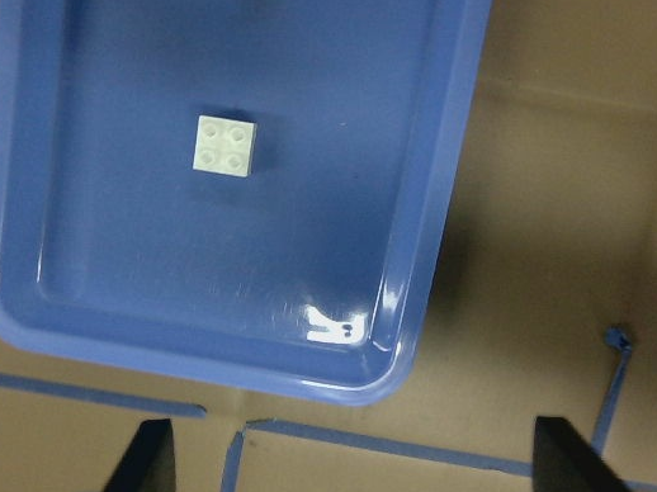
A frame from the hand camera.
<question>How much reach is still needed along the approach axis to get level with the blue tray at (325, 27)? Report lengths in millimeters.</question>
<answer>226</answer>
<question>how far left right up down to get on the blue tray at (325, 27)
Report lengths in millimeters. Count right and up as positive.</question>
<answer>-3, 152</answer>
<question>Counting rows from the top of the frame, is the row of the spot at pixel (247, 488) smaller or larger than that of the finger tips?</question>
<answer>larger</answer>
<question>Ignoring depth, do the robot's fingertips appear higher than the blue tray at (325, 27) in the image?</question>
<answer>no</answer>
